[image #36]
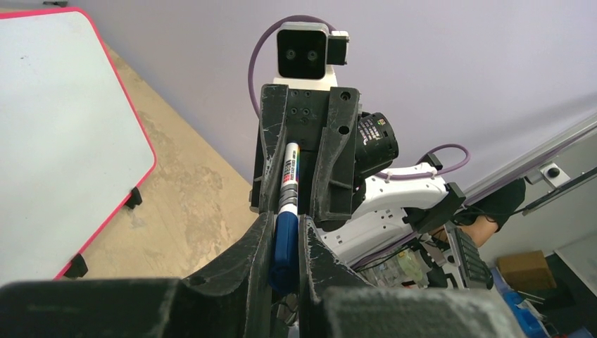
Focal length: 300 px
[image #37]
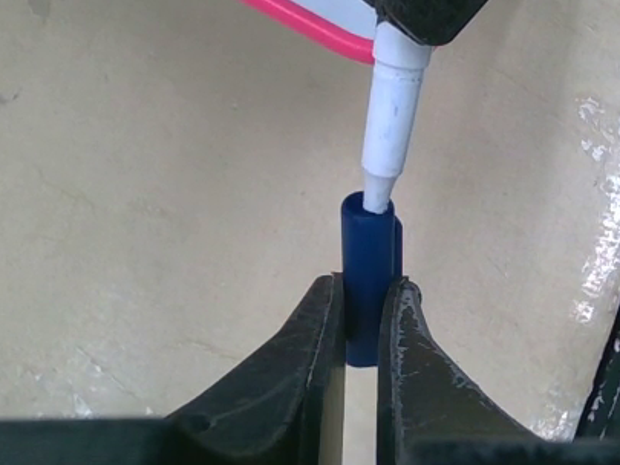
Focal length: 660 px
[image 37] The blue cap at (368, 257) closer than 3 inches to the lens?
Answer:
no
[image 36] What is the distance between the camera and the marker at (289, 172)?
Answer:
6.7 inches
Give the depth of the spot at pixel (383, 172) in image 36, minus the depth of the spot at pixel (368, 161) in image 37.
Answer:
12.6 inches
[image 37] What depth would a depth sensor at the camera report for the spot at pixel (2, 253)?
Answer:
15.5 inches
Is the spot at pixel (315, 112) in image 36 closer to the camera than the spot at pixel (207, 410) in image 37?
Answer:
no
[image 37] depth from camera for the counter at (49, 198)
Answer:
15.4 inches
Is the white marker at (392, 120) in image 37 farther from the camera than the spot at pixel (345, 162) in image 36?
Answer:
no
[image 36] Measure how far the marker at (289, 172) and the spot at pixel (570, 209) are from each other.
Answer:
125.3 inches
